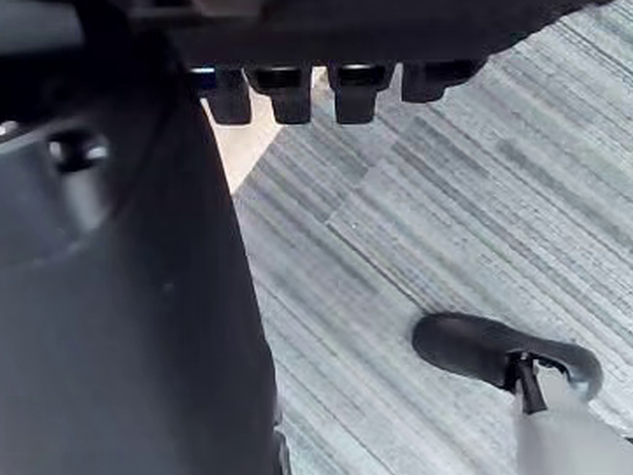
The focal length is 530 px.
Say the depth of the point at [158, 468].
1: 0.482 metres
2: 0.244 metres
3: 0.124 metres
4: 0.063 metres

4

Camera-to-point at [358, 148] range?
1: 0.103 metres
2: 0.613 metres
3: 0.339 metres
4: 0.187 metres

2

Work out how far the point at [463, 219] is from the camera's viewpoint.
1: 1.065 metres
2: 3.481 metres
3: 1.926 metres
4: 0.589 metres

4

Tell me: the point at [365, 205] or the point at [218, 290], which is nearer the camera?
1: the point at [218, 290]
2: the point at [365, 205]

1

